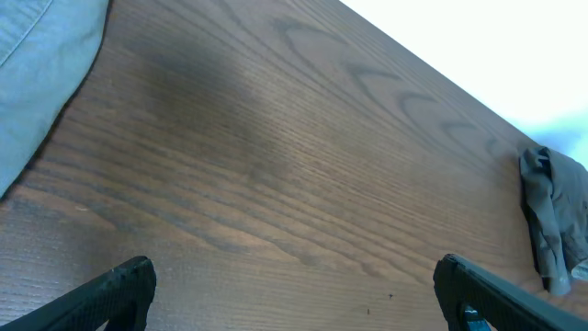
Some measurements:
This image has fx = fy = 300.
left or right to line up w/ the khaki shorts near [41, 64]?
Left.
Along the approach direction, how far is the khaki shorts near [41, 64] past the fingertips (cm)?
About 13.6 cm.
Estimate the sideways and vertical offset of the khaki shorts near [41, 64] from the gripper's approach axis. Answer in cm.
Left by 17.1 cm / up by 4.6 cm.
